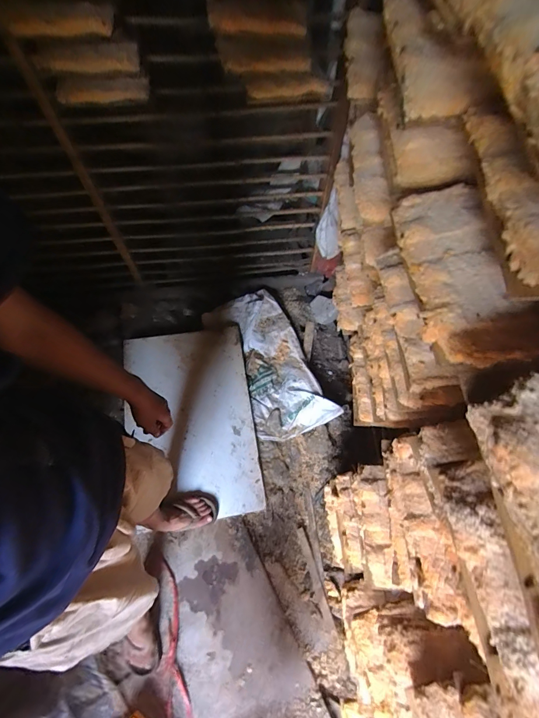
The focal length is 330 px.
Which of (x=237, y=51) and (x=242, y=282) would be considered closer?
(x=237, y=51)

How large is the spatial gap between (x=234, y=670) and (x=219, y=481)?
1.836ft

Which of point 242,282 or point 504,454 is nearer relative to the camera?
point 504,454

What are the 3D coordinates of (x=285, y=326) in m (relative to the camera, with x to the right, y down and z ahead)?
(0.076, -0.154, 1.567)

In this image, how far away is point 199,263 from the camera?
1.603m

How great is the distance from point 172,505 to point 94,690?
1.747 ft

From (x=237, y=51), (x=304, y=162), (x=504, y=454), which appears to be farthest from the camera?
(x=304, y=162)

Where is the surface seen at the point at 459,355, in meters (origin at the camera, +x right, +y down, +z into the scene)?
(0.184, -0.003, 0.319)

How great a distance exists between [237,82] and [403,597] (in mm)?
1348

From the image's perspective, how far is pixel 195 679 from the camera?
1.007 meters

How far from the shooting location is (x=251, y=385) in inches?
55.83

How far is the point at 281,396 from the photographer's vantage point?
55.62 inches

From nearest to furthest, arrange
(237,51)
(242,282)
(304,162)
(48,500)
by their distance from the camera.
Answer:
(48,500)
(237,51)
(304,162)
(242,282)

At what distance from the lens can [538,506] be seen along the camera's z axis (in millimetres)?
195

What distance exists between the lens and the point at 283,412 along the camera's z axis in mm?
1397

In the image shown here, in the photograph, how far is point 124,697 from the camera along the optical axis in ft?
3.215

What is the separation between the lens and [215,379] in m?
1.402

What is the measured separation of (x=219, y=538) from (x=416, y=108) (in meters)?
1.296

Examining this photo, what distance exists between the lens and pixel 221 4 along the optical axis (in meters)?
0.697

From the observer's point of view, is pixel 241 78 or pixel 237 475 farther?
pixel 237 475

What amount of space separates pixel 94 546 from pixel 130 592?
0.196m

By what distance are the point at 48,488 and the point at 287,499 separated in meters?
1.077

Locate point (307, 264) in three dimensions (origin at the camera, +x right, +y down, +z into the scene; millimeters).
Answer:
(188, -466, 1615)
